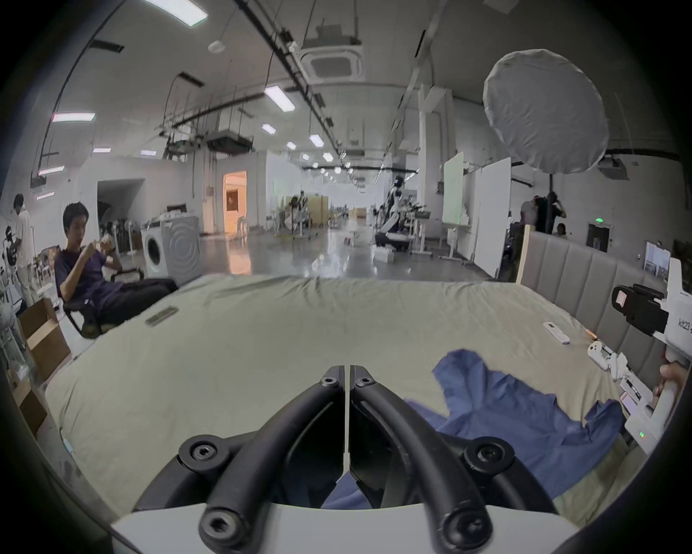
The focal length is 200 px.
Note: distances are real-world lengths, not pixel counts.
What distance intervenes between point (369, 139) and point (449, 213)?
489.4cm

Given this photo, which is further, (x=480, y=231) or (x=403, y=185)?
(x=403, y=185)

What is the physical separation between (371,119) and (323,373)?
8.048 meters

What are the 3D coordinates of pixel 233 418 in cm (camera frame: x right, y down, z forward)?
(-20.9, 26.2, 28.6)

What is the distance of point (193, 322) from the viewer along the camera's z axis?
0.575 m

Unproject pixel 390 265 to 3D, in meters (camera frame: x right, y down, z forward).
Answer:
(0.673, -0.183, 3.078)

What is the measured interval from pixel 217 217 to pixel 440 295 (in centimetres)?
784.1

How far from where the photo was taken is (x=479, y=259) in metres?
3.017

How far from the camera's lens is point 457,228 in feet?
12.442

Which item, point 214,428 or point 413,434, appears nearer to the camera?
point 413,434

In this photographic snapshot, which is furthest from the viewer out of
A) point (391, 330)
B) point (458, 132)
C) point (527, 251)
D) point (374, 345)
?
point (458, 132)

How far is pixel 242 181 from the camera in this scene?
618.7cm

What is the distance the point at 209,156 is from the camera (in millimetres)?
5425

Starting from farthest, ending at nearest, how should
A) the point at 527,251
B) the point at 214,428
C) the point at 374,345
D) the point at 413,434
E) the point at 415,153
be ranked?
the point at 415,153 > the point at 527,251 > the point at 374,345 > the point at 214,428 > the point at 413,434

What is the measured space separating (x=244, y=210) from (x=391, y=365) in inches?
298.43

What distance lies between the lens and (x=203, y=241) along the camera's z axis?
17.355 ft

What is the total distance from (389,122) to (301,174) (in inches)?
150.97

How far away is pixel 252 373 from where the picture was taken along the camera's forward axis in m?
0.408

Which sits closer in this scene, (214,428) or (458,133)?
(214,428)

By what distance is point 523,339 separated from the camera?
509 millimetres

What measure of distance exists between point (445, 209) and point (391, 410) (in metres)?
4.797

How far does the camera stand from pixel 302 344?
528 mm

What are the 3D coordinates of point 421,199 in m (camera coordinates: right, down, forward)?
(2.145, -2.235, 5.378)
